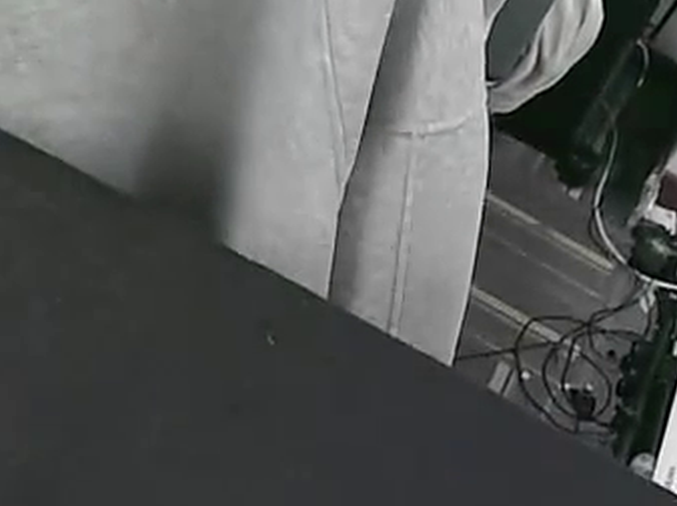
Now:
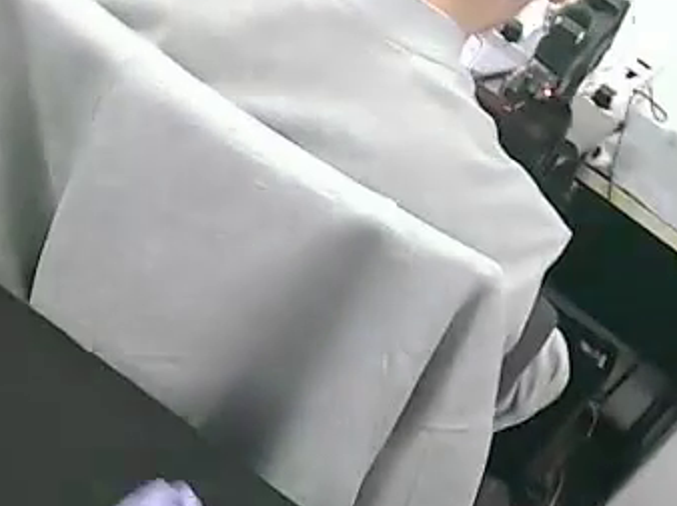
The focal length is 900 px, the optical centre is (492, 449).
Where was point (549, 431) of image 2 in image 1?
[596, 82]
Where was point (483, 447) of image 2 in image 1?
[480, 145]
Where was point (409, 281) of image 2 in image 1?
out of view
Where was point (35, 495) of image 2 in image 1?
out of view
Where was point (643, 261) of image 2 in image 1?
out of view
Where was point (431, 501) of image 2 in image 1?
[429, 224]
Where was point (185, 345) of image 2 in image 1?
[74, 75]
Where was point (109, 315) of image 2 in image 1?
out of view
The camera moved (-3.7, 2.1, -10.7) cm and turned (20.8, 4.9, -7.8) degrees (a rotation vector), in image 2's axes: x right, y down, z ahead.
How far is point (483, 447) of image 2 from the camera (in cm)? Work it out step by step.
Match in image 1: (480, 145)
Lens distortion: small
Without the rotation = (480, 145) rotated by (-20.8, -4.9, 7.8) degrees = (423, 477)
Disparity in x = 423 - 483 = -60 px
Pixels from centre = 423 - 492 = -69 px
Depth = (focal length * move right - pixels from centre * move ahead) / disparity = (900 * (-3.7) - (-69) * (-10.7)) / (-60) = (-3330 - 738.3) / (-60) = -4068.3 / (-60) = 67.8 cm
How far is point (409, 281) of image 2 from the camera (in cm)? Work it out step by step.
Match in image 1: out of view, so can't triangulate
Depth by eye ≈ 56.6 cm
